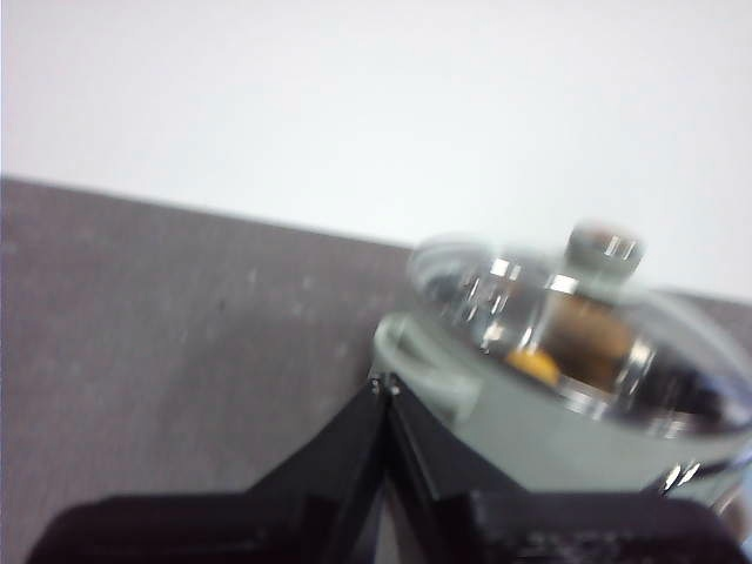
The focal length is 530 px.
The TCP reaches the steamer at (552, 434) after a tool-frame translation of 3 inches right, 4 inches down and 4 inches forward.
